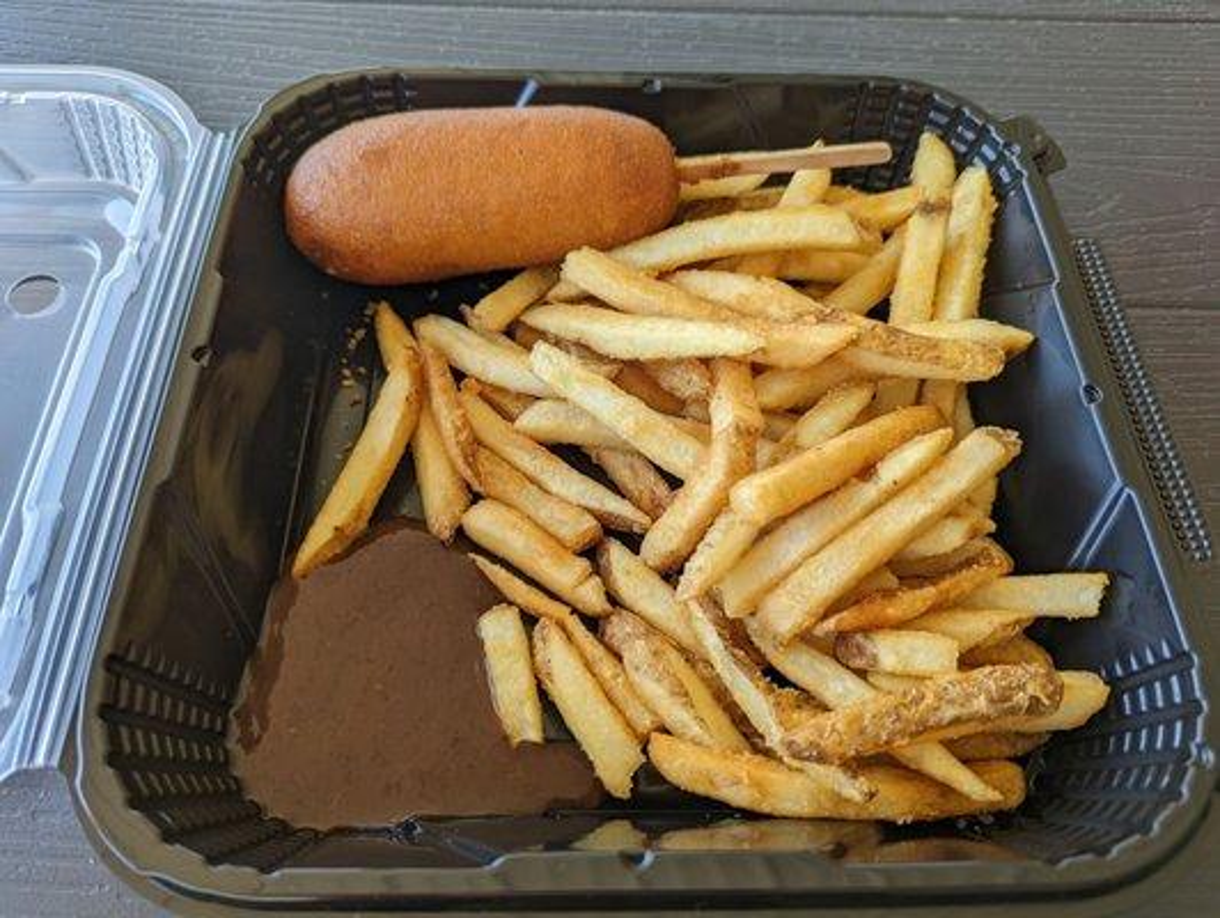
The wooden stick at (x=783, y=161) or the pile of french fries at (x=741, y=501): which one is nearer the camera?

The pile of french fries

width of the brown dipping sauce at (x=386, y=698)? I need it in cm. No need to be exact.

About 8 centimeters

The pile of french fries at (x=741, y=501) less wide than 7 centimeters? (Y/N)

N

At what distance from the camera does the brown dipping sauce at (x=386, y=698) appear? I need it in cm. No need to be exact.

About 36 centimeters

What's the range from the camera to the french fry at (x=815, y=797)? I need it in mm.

About 329 millimeters

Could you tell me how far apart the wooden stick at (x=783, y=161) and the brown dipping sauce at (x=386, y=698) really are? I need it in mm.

About 159 millimeters

